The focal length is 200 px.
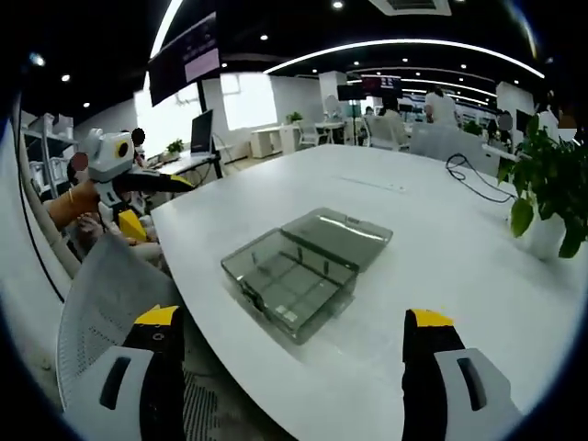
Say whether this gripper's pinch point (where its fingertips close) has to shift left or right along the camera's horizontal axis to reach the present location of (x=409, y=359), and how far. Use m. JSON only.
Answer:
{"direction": "right", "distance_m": 0.046}

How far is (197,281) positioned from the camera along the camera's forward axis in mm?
301

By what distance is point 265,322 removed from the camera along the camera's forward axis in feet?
0.743

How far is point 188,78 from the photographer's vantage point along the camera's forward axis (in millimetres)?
644

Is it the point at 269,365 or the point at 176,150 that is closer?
the point at 269,365

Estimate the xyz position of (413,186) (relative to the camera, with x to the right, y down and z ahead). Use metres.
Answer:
(0.377, -0.120, 0.524)

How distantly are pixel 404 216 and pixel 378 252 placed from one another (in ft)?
0.638

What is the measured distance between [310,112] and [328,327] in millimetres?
6608

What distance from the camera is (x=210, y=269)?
32.4 cm

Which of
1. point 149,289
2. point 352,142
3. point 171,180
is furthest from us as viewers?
point 352,142

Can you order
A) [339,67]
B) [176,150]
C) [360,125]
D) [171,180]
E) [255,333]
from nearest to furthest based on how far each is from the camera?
1. [255,333]
2. [171,180]
3. [176,150]
4. [360,125]
5. [339,67]

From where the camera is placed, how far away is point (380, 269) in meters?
0.276

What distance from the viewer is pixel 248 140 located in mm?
4807

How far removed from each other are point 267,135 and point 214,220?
457.8cm

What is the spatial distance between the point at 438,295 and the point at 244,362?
0.270m

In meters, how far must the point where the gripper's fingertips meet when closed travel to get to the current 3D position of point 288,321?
0.115

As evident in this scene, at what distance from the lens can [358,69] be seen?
13.680ft

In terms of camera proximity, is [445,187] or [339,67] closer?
[445,187]

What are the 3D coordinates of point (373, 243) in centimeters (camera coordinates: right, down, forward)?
(12.5, 3.0, 29.0)

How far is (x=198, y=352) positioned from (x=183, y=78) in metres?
1.110

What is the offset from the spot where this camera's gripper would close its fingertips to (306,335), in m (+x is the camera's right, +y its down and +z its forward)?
(0.010, 0.070, 0.078)

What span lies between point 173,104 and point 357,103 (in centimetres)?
412.1

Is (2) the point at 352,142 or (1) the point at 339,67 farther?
(1) the point at 339,67

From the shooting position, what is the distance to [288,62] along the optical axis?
155.08 inches

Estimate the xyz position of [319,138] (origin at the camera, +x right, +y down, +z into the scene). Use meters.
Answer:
(0.466, -1.641, 3.410)

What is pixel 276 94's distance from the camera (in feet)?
15.664

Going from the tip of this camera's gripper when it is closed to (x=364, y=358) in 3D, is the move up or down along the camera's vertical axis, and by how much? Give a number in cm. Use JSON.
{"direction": "down", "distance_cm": 8.5}
